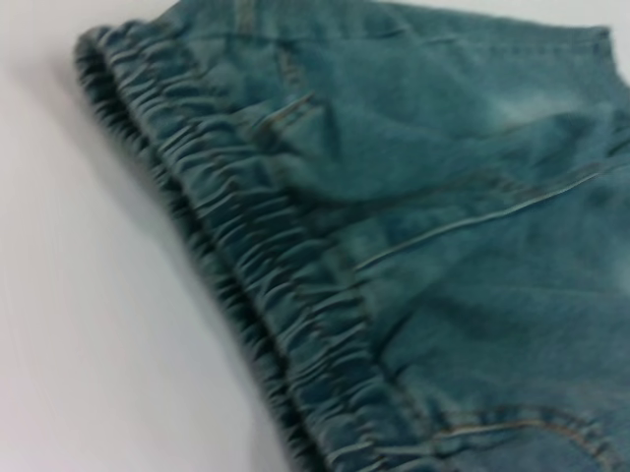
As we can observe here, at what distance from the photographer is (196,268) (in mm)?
247

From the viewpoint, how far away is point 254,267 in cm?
24.6

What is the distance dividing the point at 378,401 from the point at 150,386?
8.6 cm

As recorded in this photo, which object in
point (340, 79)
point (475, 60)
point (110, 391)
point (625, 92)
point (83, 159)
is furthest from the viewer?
point (625, 92)

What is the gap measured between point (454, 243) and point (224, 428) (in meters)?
0.142

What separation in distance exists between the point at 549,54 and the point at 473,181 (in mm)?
257

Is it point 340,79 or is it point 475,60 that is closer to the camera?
point 340,79

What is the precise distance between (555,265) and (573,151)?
0.248 ft

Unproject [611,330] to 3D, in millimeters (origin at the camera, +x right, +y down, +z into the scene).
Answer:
(164, 50, 327)

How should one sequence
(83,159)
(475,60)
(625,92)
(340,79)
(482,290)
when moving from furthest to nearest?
(625,92) → (475,60) → (340,79) → (482,290) → (83,159)

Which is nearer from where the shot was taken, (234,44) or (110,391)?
(110,391)

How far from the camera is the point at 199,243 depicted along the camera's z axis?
24.8cm

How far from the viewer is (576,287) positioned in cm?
34.2

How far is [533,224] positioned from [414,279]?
0.098 meters

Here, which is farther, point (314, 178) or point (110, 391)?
point (314, 178)

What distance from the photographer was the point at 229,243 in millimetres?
248

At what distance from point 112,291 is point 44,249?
0.094 ft

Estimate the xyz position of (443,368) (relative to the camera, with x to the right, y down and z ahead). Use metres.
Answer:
(0.059, 0.057, 0.265)

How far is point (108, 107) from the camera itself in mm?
260

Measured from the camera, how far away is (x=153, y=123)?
254 millimetres

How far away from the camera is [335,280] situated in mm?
254

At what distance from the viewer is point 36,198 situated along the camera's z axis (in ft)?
0.759

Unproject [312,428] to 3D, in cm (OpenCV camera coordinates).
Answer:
(0.2, 7.1, 22.4)
